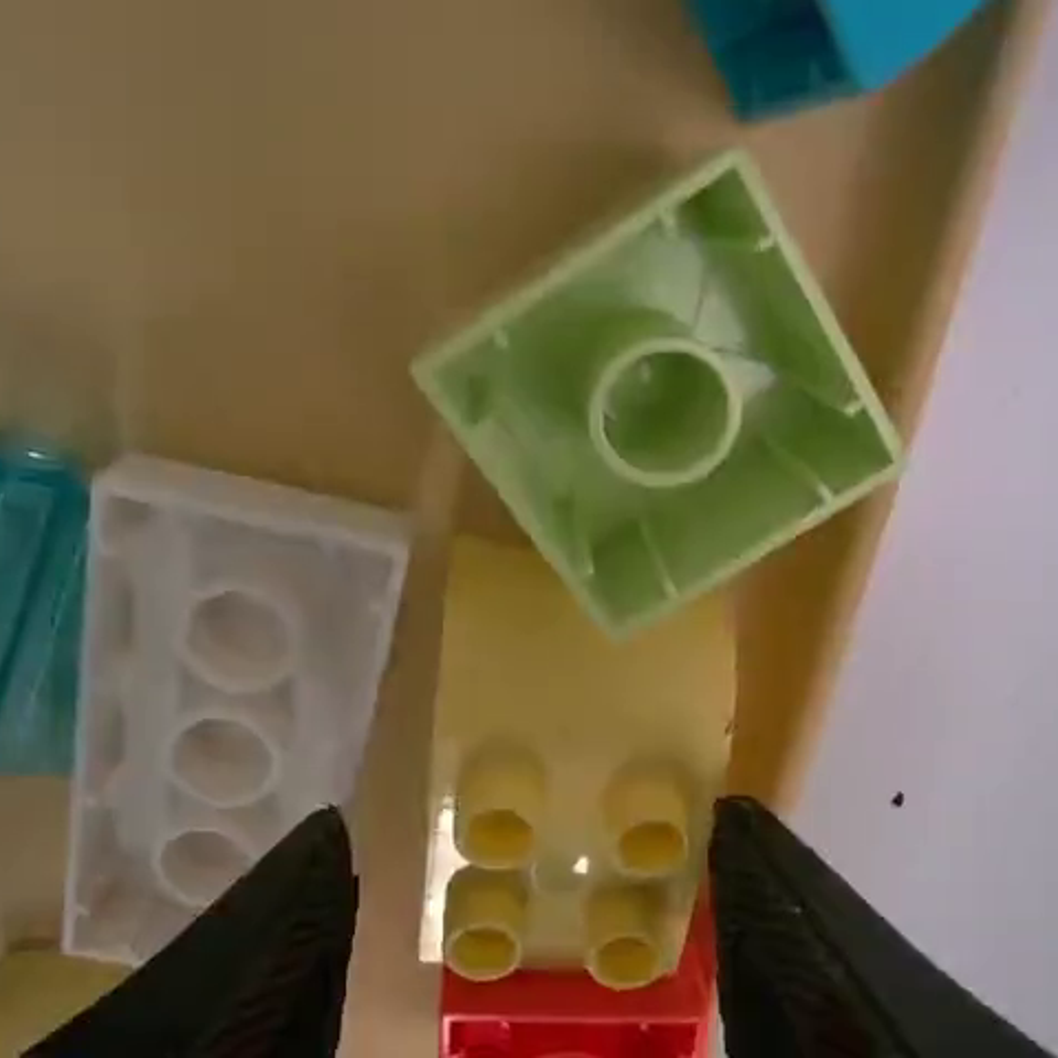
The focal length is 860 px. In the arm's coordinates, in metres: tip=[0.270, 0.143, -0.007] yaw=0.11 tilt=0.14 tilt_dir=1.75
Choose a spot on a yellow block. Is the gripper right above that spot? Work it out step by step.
Yellow block: pixel (583, 660)
Where the gripper would land: (536, 849)
Error right in the image ≈ 0.006 m
Error up in the image ≈ 0.023 m
Image right, in the arm's axes = (cos(yaw), sin(yaw)) = (cos(0.11), sin(0.11)) = (0.994, 0.110)
Image up, in the arm's axes = (-sin(yaw), cos(yaw)) = (-0.110, 0.994)
Move = error right · image right + error up · image up = 0.006 · (0.994, 0.110) + 0.023 · (-0.110, 0.994) = (0.003, 0.024) m
Target = tip + move = (0.270, 0.143) + (0.003, 0.024) = (0.273, 0.167) m
Length of the move = √(0.003² + 0.024²) = 0.024 m
Lined up (within 0.02 m)? 0.024 ≥ 0.02, so no
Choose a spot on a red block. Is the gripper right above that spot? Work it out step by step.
Red block: pixel (583, 1017)
Where the gripper would land: (536, 849)
Error right in the image ≈ 0.006 m
Error up in the image ≈ -0.021 m
Image right, in the arm's axes = (cos(yaw), sin(yaw)) = (cos(0.11), sin(0.11)) = (0.994, 0.110)
Image up, in the arm's axes = (-sin(yaw), cos(yaw)) = (-0.110, 0.994)
Move = error right · image right + error up · image up = 0.006 · (0.994, 0.110) + (-0.021) · (-0.110, 0.994) = (0.008, -0.020) m
Target = tip + move = (0.270, 0.143) + (0.008, -0.020) = (0.278, 0.123) m
Length of the move = √(0.008² + (-0.020)²) = 0.022 m
Lined up (within 0.02 m)? 0.022 ≥ 0.02, so no
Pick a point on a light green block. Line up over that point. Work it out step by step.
Light green block: pixel (779, 353)
Where the gripper would land: (536, 849)
Error right in the image ≈ 0.023 m
Error up in the image ≈ 0.054 m
Image right, in the arm's axes = (cos(yaw), sin(yaw)) = (cos(0.11), sin(0.11)) = (0.994, 0.110)
Image up, in the arm's axes = (-sin(yaw), cos(yaw)) = (-0.110, 0.994)
Move = error right · image right + error up · image up = 0.023 · (0.994, 0.110) + 0.054 · (-0.110, 0.994) = (0.017, 0.056) m
Target = tip + move = (0.270, 0.143) + (0.017, 0.056) = (0.287, 0.199) m
Length of the move = √(0.017² + 0.056²) = 0.059 m
Lined up to begin with (within 0.02 m)? 0.059 ≥ 0.02, so no
